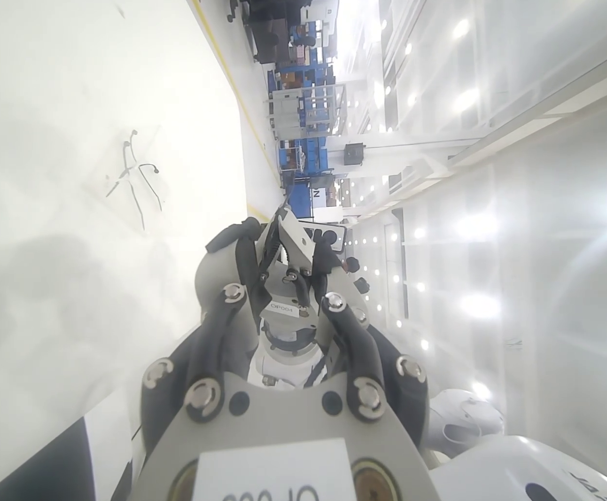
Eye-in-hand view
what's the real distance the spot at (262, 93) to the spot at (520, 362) Approximately 641.9 cm.
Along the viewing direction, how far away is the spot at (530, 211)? Approximately 380.5 cm.
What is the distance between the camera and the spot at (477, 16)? Approximately 388.8 cm.
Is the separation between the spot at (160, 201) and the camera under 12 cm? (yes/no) No.
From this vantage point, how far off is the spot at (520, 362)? Approximately 375.8 cm.
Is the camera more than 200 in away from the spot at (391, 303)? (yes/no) Yes.
